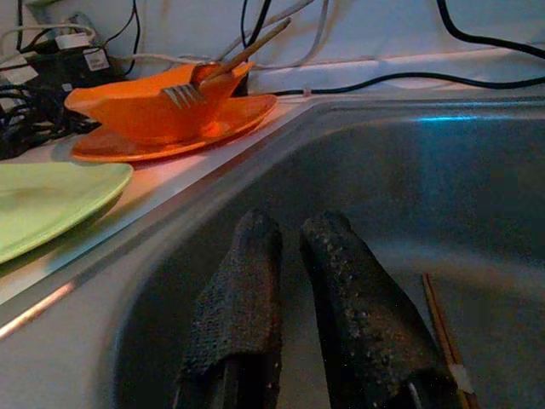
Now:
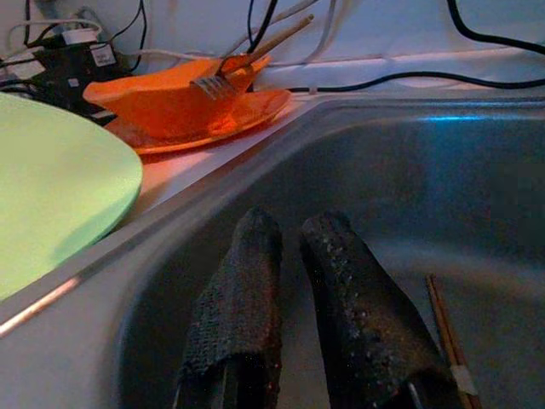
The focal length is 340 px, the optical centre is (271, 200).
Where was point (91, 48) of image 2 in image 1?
[84, 52]
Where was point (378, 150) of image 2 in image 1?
[373, 151]
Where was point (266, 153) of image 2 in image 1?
[261, 155]
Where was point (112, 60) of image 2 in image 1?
[106, 65]
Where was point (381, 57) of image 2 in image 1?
[373, 59]
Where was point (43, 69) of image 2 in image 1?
[36, 74]
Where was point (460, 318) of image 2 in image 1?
[457, 317]
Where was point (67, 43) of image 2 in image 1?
[60, 47]
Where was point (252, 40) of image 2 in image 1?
[245, 43]
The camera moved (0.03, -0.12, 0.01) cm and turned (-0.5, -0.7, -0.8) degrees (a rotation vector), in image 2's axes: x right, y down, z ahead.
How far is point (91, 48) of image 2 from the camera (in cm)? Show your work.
Match in image 1: (84, 52)
Lens distortion: small
With the camera's turn undone = (84, 52) rotated by (0.5, 0.7, 0.8) degrees = (91, 47)
Shift in y = 47 - 48 = -1 px, too small to triangulate
Estimated depth ≈ 57.3 cm
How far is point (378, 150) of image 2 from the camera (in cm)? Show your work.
Match in image 1: (373, 151)
Lens distortion: small
With the camera's turn undone = (373, 151) rotated by (0.5, 0.7, 0.8) degrees = (378, 149)
Shift in y = 149 - 150 = -1 px, too small to triangulate
Estimated depth ≈ 33.7 cm
